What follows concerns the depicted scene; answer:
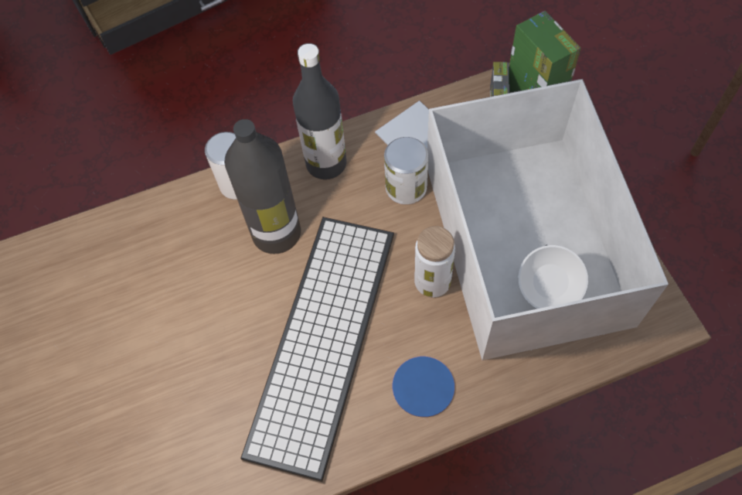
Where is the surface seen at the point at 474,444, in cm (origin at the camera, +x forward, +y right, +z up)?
(202.7, 26.7, -50.9)

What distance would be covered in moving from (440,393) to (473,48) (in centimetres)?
166.7

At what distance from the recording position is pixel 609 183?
4.123 ft

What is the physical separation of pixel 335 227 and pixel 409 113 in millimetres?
284

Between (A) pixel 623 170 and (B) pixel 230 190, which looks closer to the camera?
(B) pixel 230 190

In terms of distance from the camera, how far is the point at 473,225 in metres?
1.368

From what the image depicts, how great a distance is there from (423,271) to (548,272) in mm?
211

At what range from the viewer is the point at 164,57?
8.707 ft

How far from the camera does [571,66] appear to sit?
1.355 metres

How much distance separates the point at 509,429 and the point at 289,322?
96.8cm

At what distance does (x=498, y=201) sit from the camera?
138.8 cm

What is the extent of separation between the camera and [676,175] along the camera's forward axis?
2368 mm

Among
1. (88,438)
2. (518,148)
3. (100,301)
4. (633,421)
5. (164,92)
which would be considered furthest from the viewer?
(164,92)

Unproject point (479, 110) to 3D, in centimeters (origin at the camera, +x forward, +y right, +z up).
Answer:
(130.4, 18.1, 22.8)

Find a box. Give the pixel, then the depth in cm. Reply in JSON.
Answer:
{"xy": [541, 55], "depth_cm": 132.6}

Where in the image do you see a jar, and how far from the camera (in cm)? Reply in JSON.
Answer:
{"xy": [433, 261], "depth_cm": 118.9}

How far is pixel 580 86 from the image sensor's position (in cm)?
129.5

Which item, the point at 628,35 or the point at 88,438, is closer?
the point at 88,438

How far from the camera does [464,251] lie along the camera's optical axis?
1216mm
